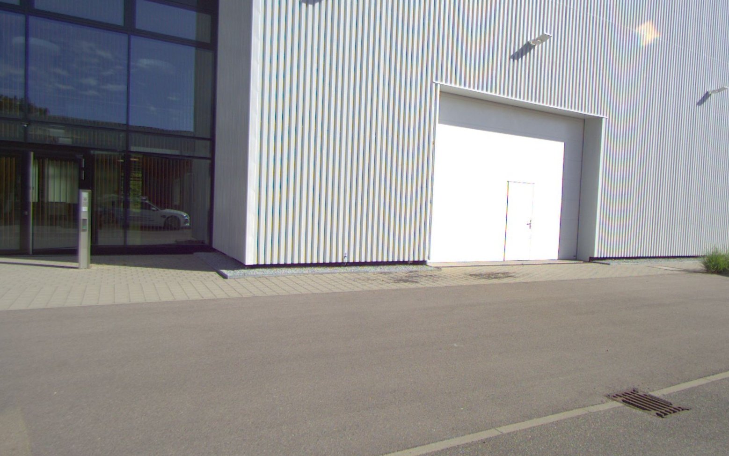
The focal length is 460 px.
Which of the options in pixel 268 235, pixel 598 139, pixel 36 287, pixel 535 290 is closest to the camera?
pixel 36 287

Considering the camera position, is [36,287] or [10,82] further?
[10,82]

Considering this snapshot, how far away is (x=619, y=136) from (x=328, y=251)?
1076 centimetres

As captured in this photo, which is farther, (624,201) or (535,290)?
(624,201)

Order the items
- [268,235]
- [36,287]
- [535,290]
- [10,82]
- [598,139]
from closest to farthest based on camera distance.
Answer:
[36,287], [535,290], [268,235], [10,82], [598,139]

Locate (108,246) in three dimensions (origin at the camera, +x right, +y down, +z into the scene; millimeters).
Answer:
(-6440, 434, 11553)

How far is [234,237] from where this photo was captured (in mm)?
10142

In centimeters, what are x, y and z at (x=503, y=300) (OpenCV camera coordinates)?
(236, 118, 787)

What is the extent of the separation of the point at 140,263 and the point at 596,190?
13.2 meters

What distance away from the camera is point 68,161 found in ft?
36.1

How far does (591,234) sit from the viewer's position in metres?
14.6

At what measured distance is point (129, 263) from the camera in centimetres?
964

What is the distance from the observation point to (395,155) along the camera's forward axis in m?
10.9

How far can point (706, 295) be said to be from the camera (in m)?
9.38

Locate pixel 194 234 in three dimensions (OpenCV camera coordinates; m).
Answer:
(-4.64, 0.17, 12.59)

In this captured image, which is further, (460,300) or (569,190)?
(569,190)

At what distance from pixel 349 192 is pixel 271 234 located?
2.01m

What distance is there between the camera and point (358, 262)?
1069cm

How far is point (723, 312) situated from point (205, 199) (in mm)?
12211

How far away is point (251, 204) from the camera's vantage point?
30.7ft

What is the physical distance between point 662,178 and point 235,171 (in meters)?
14.7

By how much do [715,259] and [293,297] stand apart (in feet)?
42.3

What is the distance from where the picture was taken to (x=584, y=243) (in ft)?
48.7
